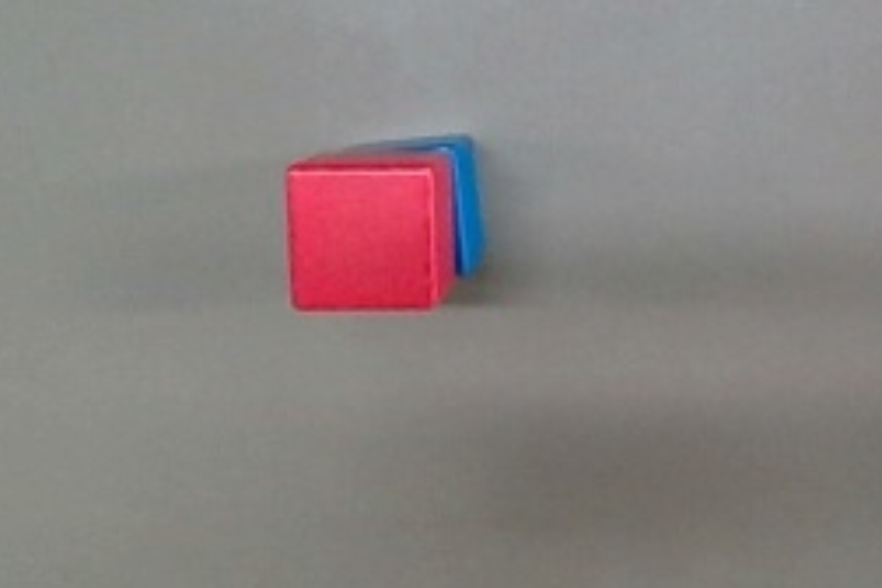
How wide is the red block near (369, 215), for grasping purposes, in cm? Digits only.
5.4
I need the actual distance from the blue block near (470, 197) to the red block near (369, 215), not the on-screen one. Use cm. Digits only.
8.3
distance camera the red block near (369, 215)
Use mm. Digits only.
444
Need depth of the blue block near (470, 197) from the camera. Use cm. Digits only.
52.3
